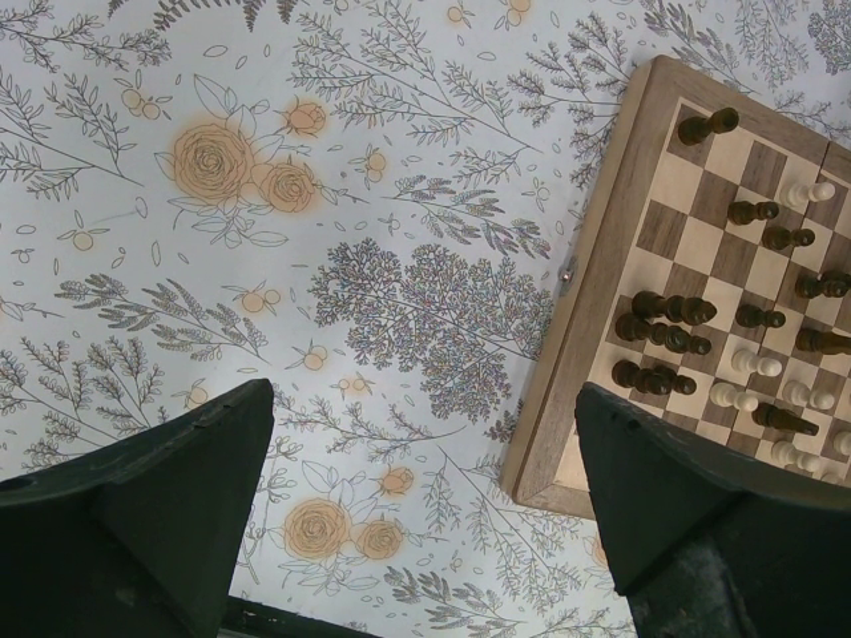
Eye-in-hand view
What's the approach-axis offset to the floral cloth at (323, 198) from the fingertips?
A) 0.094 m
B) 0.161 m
B
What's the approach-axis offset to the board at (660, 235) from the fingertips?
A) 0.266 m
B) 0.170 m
B
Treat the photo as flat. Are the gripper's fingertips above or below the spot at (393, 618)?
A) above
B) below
A
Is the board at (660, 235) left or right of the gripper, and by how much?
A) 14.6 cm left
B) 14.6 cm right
B
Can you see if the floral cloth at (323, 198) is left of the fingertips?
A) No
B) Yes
B
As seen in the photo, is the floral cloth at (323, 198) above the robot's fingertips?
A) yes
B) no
A
